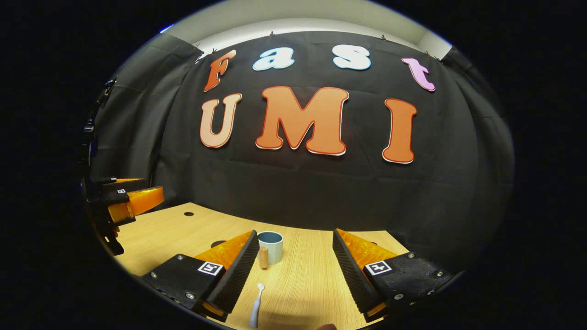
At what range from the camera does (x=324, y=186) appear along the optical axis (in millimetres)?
563

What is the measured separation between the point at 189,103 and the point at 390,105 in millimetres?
1114

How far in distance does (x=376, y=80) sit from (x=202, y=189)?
3.468 ft

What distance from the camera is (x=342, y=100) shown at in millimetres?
497

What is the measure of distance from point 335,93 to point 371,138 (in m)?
0.245

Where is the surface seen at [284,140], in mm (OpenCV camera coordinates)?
(-40, -126, 572)

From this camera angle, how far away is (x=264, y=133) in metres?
0.585

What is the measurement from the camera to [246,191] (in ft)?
2.079

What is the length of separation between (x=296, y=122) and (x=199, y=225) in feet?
2.030

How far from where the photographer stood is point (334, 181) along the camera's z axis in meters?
0.553

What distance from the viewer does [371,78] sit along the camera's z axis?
0.451 m

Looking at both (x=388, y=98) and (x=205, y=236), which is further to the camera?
(x=388, y=98)

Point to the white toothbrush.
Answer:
[256, 311]

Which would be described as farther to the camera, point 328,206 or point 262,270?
point 328,206

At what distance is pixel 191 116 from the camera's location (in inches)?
27.21

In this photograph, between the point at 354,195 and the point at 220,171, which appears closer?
the point at 354,195

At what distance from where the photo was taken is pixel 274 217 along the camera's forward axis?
62.1 centimetres

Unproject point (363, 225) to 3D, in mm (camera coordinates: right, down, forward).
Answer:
(304, 279, 546)

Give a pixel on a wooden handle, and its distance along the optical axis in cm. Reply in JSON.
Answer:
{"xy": [264, 259], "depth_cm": 27.5}
